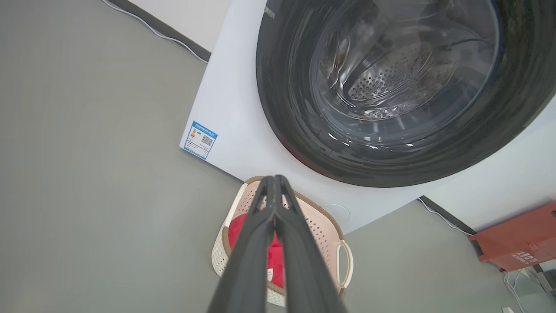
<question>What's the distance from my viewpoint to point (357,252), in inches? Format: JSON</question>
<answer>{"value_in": 31.2}</answer>
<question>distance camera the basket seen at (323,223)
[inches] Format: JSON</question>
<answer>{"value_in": 25.1}</answer>
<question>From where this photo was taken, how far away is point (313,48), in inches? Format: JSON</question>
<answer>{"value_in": 15.8}</answer>
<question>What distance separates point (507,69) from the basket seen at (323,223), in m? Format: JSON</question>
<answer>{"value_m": 0.521}</answer>
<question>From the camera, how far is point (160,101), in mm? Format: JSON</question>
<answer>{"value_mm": 715}</answer>
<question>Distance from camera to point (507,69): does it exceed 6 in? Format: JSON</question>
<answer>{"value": true}</answer>
